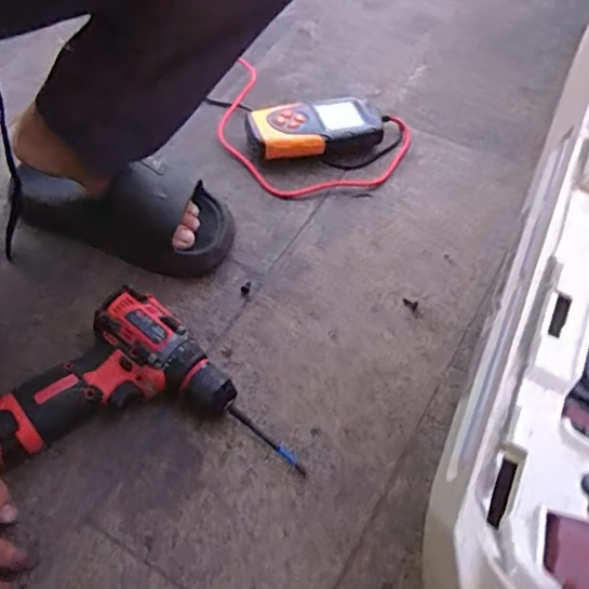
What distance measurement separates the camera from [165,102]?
55.0cm

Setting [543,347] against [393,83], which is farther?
[393,83]

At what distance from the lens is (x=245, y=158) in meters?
0.737

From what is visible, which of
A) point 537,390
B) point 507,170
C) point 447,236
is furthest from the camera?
point 507,170

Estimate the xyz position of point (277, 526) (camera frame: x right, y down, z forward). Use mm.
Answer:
(-14, 189, 496)

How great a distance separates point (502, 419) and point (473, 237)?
47.4 centimetres

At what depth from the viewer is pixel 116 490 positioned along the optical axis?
49.9 centimetres

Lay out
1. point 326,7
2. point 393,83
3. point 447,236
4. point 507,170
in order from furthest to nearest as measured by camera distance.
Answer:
point 326,7
point 393,83
point 507,170
point 447,236

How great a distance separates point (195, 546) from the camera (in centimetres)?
48.0

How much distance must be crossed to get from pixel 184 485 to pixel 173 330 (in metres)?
0.133

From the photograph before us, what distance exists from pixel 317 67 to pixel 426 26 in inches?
7.32

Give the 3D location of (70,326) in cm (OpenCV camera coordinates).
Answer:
(-22.3, 3.2, 59.8)

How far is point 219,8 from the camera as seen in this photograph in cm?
49.1

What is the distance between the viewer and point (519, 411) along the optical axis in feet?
0.812

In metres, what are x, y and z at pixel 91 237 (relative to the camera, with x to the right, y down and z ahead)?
(-0.215, -0.061, 0.642)

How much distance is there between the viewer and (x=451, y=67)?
0.878m

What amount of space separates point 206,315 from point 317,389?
0.131 m

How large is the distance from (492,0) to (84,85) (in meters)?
0.664

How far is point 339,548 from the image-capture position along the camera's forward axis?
0.491 meters

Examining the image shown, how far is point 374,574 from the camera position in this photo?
18.90 inches

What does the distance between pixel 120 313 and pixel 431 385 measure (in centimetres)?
28.8

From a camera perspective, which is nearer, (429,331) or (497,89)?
(429,331)

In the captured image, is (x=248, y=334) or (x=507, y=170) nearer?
(x=248, y=334)
